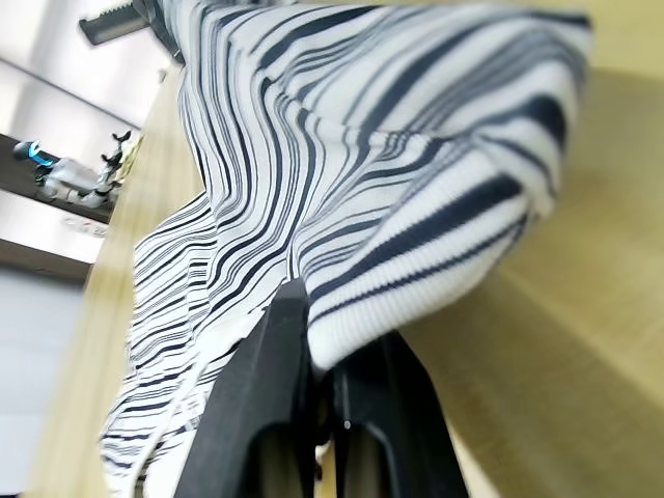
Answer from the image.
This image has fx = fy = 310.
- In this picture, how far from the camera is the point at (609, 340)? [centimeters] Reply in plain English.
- Maybe 6.5 cm.
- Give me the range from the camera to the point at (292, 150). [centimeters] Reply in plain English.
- I'd say 12.0 cm.
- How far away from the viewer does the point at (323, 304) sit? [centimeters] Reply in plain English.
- About 6.7 cm from the camera.
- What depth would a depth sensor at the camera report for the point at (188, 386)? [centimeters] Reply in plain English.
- Somewhere near 16.5 cm.
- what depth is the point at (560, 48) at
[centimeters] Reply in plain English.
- Estimated at 7.2 cm.
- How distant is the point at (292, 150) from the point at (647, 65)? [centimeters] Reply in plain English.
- About 10.3 cm apart.
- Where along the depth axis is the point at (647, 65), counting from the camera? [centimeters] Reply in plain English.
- Approximately 7.4 cm.
